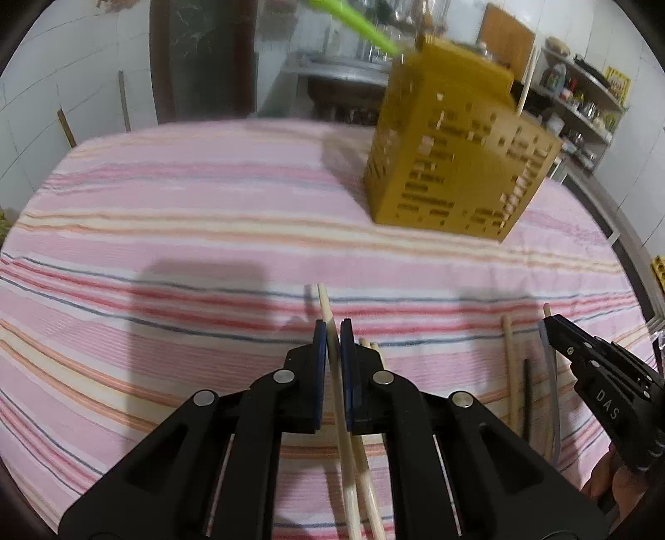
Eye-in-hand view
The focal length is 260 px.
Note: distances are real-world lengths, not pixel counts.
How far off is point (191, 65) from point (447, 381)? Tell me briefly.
They're about 164.8 cm apart.
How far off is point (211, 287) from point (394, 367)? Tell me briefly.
They're about 12.2 cm apart.
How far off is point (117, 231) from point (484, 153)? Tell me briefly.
They're about 30.1 cm apart.
